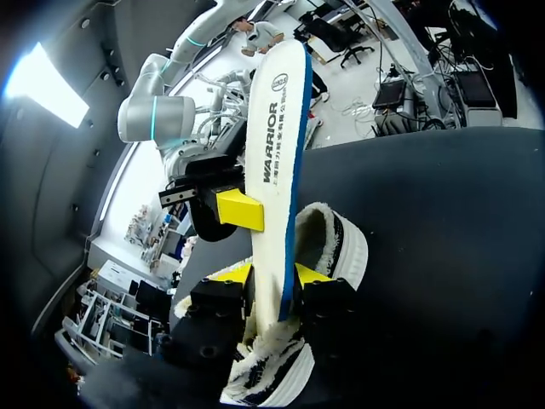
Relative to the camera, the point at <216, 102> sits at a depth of 1.22 m.
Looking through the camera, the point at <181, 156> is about 0.25 m away.
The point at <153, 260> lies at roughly 3.16 m from the camera.
